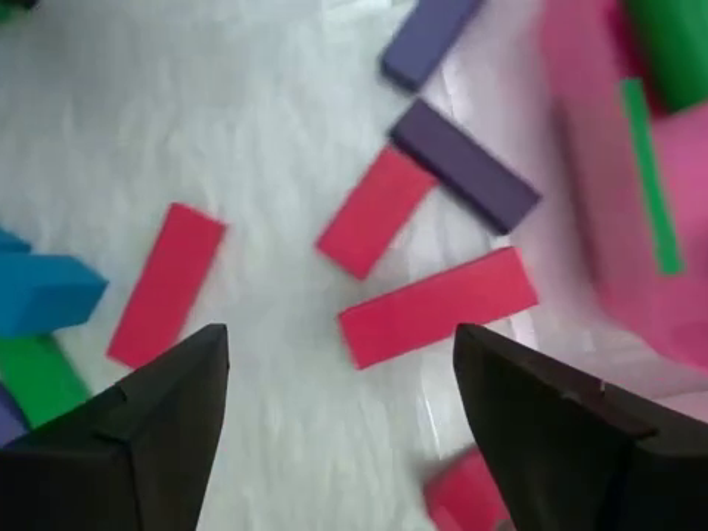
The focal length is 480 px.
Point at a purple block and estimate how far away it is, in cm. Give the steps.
Pixel: (463, 165)
Endpoints: (403, 116), (522, 217)
Size in the image = √((522 − 403)² + (217 − 116)²) = 156 px
Physical size ≈ 7.3 cm
Depth = focal length × physical size ÷ size in the image = 480 × 7.3 ÷ 156 = 22.5 cm
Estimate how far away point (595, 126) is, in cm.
20.8
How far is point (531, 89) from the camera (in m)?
0.23
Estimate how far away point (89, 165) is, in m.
0.27
